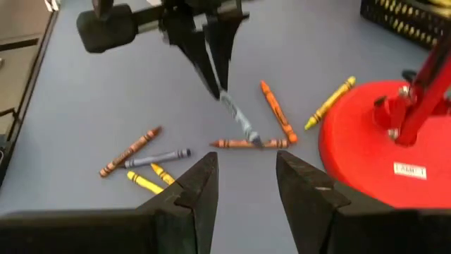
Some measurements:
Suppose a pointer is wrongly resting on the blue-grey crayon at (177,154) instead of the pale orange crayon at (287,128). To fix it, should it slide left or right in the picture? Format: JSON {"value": "right"}
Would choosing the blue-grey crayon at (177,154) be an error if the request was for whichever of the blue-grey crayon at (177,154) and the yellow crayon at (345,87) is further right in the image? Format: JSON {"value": "yes"}
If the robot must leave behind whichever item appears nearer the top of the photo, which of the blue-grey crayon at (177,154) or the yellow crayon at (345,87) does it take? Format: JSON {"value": "the blue-grey crayon"}
